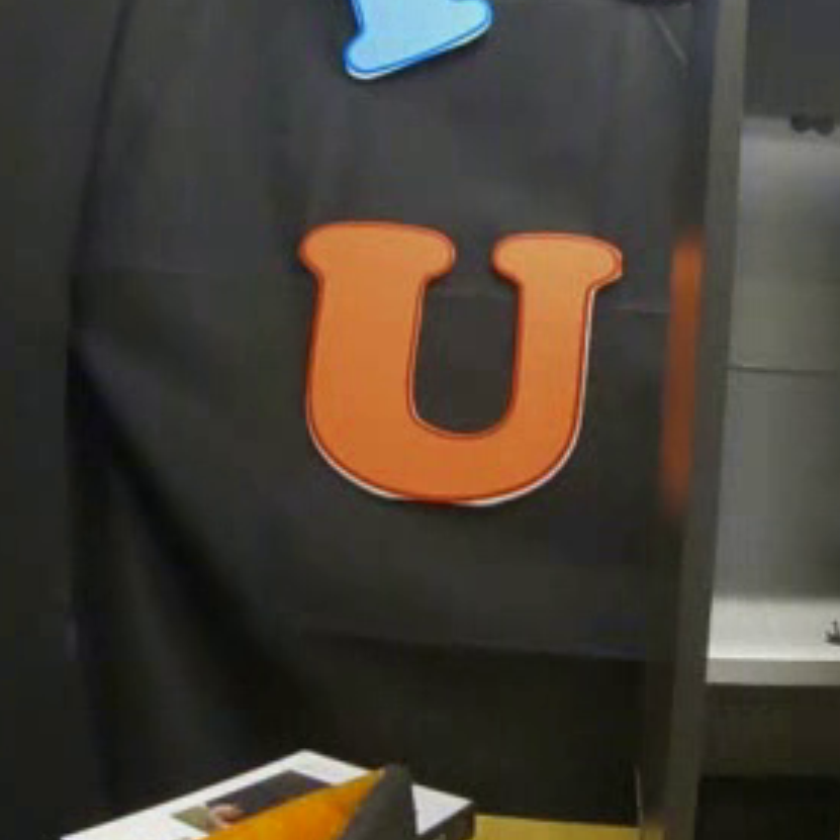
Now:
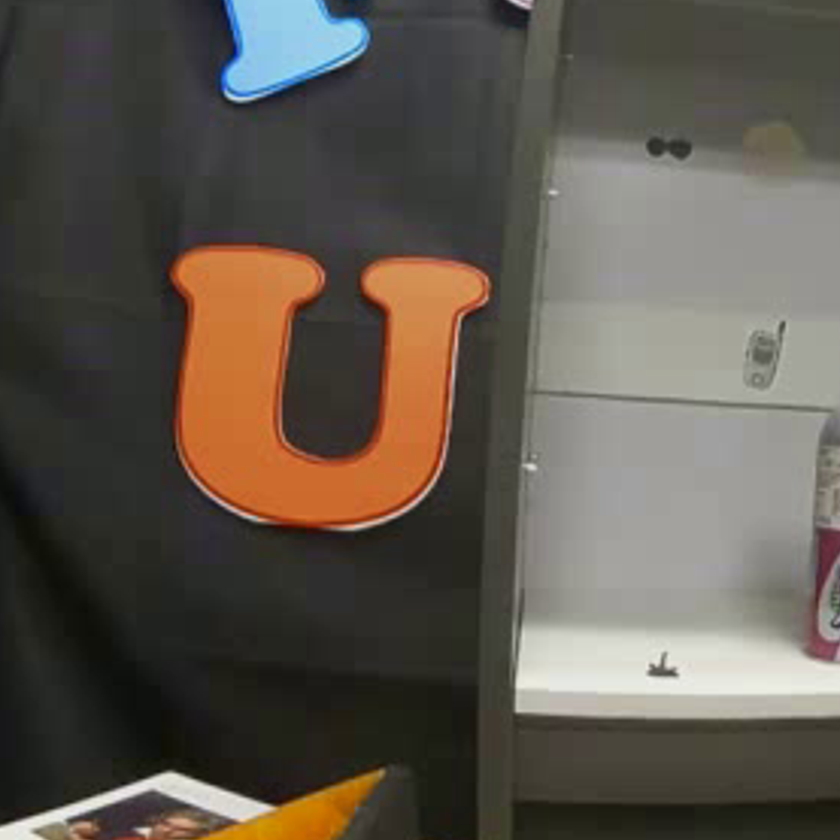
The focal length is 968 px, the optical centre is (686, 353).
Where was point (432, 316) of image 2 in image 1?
[564, 291]
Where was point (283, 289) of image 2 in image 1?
[413, 265]
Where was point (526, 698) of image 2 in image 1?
[716, 669]
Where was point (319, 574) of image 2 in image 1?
[453, 550]
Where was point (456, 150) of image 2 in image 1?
[583, 126]
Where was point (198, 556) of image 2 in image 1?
[328, 533]
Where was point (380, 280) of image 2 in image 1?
[511, 255]
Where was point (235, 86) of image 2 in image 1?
[357, 64]
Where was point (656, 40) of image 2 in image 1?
[819, 19]
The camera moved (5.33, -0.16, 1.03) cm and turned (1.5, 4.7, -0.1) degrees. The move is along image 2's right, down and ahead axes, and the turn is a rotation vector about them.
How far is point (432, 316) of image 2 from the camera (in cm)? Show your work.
Match in image 1: (564, 291)
Lens distortion: too large to triangulate
Depth by eye ≈ 85.5 cm
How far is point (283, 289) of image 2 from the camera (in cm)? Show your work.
Match in image 1: (413, 265)
Lens distortion: too large to triangulate
Depth by eye ≈ 84.1 cm
